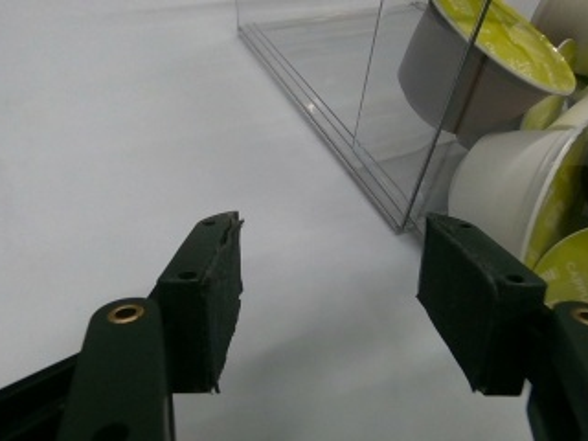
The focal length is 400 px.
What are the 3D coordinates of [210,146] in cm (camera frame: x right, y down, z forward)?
(-4.0, -3.5, 19.0)

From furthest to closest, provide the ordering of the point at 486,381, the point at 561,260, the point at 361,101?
the point at 361,101 → the point at 561,260 → the point at 486,381

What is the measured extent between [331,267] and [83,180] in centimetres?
11.2

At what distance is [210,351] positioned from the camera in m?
0.068

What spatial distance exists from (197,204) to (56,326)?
6.6cm

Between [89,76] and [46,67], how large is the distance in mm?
28

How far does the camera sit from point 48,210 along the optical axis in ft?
0.520

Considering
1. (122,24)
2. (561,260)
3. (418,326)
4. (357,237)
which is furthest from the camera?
(122,24)

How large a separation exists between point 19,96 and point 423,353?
23.0 centimetres

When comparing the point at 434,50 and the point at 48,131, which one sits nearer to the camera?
the point at 434,50

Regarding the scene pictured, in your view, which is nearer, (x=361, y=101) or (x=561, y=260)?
(x=561, y=260)

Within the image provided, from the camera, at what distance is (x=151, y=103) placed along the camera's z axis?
0.209m

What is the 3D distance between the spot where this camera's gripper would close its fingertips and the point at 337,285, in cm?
3.4

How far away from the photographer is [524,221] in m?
0.108

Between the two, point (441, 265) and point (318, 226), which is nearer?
point (441, 265)

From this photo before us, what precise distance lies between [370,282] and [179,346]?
0.090 meters

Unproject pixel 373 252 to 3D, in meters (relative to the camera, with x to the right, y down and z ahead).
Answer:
(0.031, 0.012, 0.153)

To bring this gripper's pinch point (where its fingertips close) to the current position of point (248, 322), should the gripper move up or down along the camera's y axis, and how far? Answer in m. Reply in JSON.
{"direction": "down", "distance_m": 0.026}

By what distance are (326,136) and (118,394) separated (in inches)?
6.48

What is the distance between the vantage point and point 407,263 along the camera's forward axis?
0.494ft

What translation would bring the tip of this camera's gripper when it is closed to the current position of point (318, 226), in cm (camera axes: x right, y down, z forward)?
(0.1, -0.5, 4.7)

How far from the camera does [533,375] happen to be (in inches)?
2.60

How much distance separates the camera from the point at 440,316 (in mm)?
87

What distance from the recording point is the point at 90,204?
0.530 ft

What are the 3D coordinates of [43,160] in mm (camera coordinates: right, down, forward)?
(-112, -27, 177)

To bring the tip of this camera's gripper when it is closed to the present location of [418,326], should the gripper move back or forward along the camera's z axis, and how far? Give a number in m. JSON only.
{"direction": "forward", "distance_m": 0.020}

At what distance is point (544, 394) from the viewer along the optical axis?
6.3 centimetres
